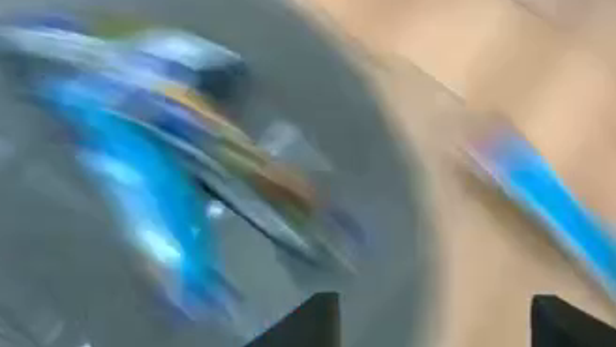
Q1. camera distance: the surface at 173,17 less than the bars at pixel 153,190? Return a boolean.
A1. False

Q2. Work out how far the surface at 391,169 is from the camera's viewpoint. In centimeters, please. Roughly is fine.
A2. 35 centimeters.

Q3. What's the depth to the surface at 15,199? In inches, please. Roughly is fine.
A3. 12 inches.

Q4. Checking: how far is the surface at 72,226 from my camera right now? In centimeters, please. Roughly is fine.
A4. 31 centimeters.

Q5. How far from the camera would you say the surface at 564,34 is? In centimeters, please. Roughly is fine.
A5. 41 centimeters.

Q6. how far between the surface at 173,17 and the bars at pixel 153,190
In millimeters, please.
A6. 114 millimeters.

